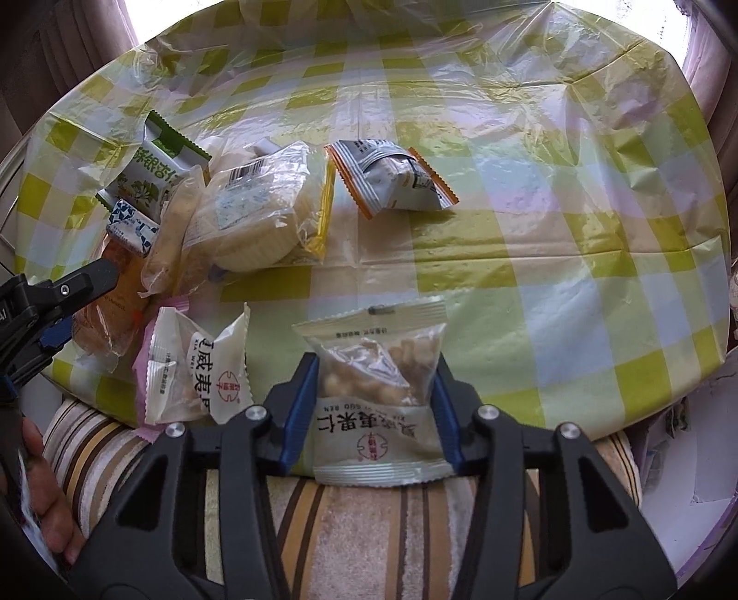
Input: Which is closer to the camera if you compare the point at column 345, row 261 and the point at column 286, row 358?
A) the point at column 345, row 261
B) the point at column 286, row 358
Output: B
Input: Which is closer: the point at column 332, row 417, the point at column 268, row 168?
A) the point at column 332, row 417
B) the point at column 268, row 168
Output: A
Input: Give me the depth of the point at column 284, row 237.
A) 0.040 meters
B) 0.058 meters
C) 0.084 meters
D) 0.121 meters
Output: D
